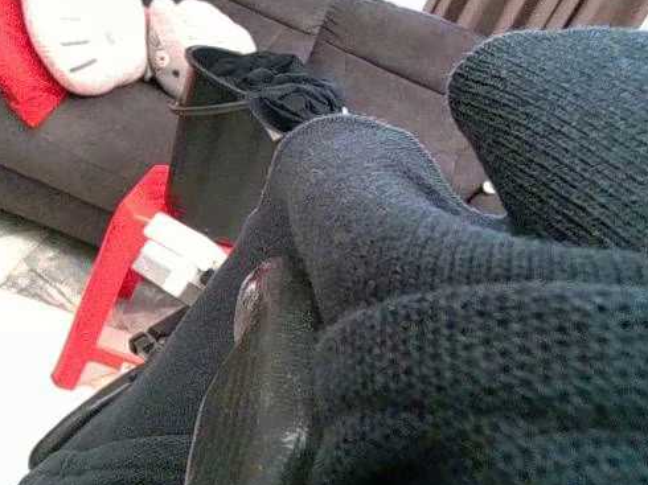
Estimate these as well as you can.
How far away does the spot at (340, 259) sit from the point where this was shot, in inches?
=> ~2.5 inches
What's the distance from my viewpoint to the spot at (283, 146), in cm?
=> ~11.2 centimeters
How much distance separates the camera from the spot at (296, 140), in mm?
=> ~108 millimeters
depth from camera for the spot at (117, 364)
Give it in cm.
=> ~98.1 centimeters
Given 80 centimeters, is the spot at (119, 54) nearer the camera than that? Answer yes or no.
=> No
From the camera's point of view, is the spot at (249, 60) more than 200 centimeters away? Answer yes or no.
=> No
